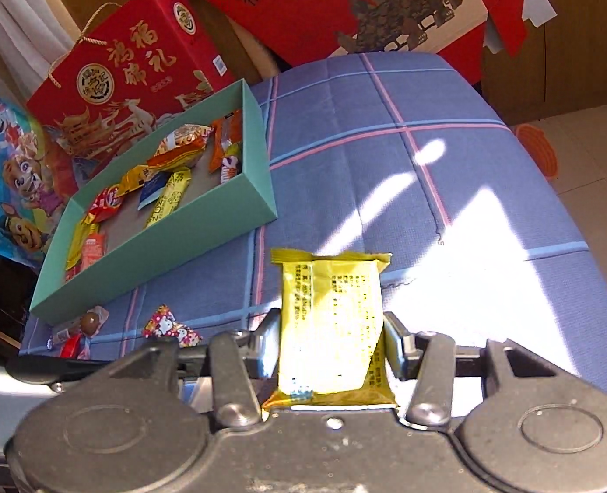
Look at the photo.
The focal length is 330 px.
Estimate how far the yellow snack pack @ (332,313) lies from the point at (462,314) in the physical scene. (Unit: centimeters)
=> 10.2 cm.
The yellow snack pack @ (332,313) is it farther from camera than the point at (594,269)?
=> No.
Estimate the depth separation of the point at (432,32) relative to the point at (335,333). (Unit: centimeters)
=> 31.9 cm.
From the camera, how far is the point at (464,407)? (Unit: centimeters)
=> 14.7 cm.
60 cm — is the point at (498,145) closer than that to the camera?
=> Yes.
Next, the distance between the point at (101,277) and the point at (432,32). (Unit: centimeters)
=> 62.2 cm.
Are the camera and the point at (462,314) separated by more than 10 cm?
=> Yes.
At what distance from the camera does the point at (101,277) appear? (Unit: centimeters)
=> 30.5 cm.
